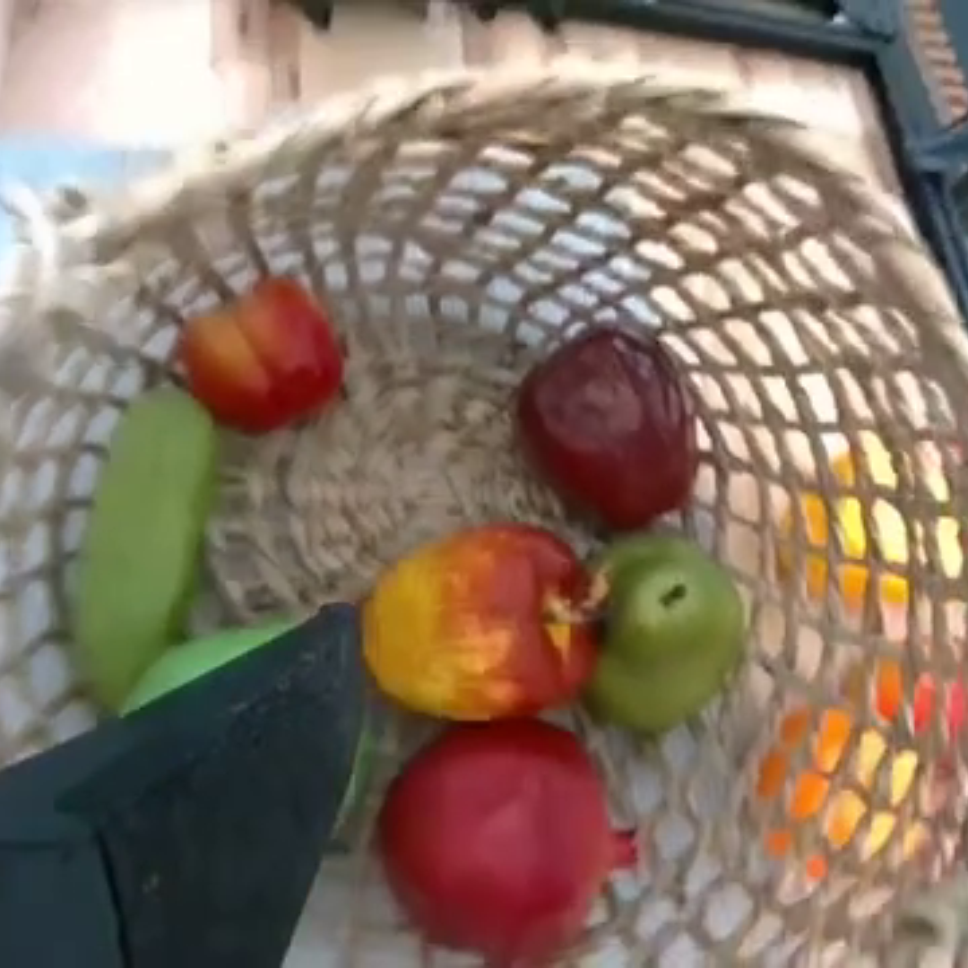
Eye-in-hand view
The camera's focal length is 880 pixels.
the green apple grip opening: 2.1 in
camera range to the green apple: 12.3 in
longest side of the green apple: 3.0 in
